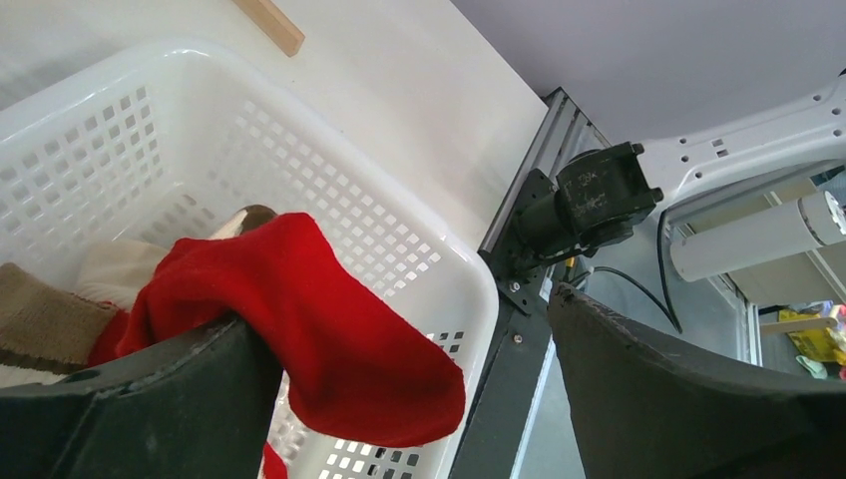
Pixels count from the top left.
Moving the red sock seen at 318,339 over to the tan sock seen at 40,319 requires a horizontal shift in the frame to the left.
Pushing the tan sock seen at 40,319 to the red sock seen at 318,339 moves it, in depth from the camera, closer
